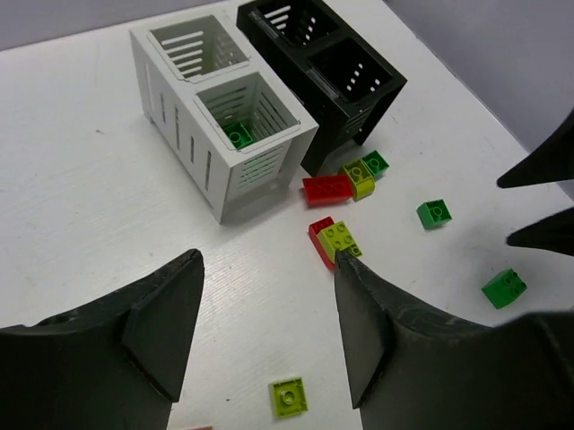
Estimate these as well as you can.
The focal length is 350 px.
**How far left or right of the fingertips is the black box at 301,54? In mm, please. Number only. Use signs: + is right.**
27

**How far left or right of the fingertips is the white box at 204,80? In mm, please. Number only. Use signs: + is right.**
-71

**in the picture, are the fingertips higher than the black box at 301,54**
no

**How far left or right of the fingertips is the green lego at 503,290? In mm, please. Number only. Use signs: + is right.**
295

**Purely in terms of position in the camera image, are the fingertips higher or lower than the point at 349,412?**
higher

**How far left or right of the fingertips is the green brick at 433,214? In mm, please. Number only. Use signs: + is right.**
213

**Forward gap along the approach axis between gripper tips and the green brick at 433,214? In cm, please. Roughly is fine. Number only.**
23

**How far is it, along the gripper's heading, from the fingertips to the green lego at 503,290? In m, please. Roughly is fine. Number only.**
0.14

